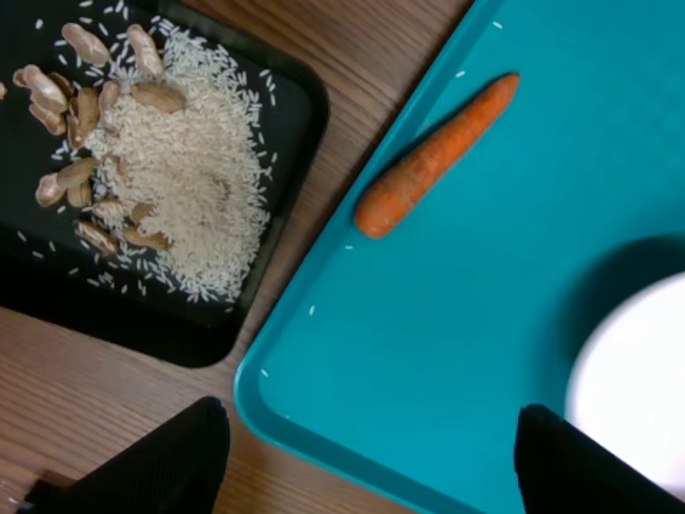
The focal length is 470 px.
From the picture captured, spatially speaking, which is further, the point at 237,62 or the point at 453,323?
the point at 453,323

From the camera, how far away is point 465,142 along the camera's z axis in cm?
26.8

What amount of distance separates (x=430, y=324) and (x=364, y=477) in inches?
5.05

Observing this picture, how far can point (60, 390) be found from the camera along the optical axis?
1.077 ft

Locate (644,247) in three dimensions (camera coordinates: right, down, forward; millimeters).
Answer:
(212, -7, 310)

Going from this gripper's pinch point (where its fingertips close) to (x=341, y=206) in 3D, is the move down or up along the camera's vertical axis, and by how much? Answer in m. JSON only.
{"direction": "up", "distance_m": 0.065}

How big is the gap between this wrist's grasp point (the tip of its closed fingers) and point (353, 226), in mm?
208

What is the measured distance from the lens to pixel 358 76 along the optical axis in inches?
10.81

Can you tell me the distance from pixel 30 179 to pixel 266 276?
0.485ft

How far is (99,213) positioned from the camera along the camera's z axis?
0.937 ft

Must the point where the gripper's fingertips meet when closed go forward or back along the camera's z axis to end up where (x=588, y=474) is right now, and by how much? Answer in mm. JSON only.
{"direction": "back", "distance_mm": 31}

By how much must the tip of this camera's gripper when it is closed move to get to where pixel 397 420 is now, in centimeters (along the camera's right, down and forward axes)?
(3.6, 8.9, 25.1)

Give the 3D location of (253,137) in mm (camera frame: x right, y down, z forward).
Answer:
(-52, -71, 280)

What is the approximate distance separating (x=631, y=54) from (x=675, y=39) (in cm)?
2.9

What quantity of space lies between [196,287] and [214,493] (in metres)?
0.227

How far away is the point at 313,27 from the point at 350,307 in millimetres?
174

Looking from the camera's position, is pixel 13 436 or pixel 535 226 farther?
pixel 13 436

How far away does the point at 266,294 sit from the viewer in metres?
0.313

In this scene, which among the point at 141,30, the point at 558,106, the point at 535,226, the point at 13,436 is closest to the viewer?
the point at 141,30

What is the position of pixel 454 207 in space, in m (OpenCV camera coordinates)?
(0.073, -0.032, 0.297)

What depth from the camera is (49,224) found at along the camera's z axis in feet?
0.959

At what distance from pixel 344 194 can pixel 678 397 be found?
10.53 inches

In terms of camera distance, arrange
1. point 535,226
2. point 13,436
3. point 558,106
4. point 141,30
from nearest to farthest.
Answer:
point 141,30
point 558,106
point 535,226
point 13,436

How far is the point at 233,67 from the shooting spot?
268 mm

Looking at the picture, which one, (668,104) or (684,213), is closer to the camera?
(668,104)

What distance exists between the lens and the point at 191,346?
0.986 feet

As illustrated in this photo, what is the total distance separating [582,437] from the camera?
0.073 m
